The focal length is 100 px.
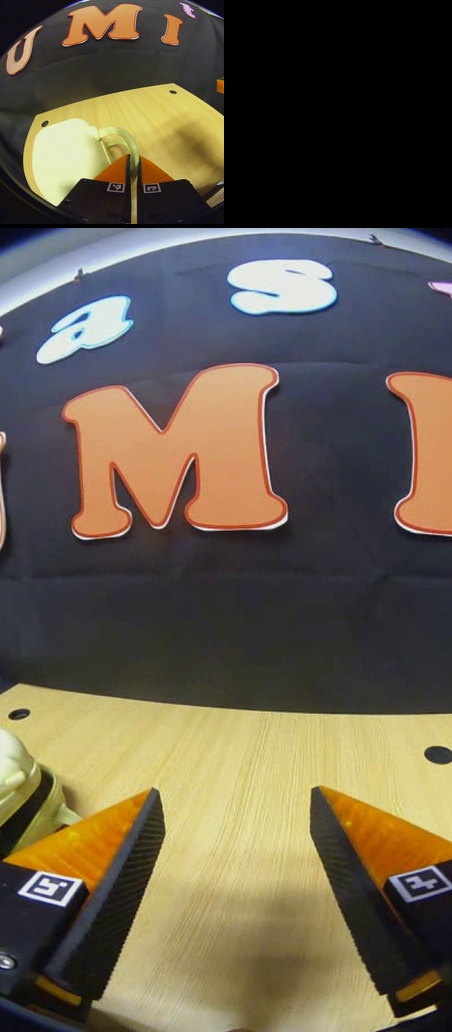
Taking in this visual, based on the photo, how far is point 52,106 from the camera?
605 millimetres

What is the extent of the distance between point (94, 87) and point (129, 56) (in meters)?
0.28

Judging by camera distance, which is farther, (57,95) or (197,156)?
(57,95)

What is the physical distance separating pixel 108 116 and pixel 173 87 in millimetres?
572

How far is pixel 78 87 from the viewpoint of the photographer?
551 millimetres

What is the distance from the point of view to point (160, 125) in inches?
16.35

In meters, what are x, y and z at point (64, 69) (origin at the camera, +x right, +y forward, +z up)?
(-0.262, 0.439, 0.248)

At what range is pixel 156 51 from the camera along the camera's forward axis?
0.44 m

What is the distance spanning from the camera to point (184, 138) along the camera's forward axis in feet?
1.07

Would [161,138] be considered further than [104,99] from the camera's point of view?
No

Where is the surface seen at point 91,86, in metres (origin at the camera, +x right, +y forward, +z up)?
(-0.130, 0.569, 0.169)

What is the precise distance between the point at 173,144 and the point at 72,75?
2.019 ft

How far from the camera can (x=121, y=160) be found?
125 millimetres

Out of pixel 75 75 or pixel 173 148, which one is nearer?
pixel 173 148

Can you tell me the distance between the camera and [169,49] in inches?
16.40

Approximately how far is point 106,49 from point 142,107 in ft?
1.33

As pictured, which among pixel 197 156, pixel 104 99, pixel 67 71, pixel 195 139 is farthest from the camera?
pixel 104 99

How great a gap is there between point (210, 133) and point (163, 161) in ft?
1.00

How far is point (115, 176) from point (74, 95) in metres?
0.59

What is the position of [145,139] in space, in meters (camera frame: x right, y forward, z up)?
(0.133, 0.376, -0.129)

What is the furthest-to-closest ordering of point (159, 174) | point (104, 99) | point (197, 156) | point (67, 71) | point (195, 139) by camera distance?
point (104, 99)
point (67, 71)
point (195, 139)
point (197, 156)
point (159, 174)

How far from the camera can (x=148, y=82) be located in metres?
0.63

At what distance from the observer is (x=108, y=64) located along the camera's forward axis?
0.48 m
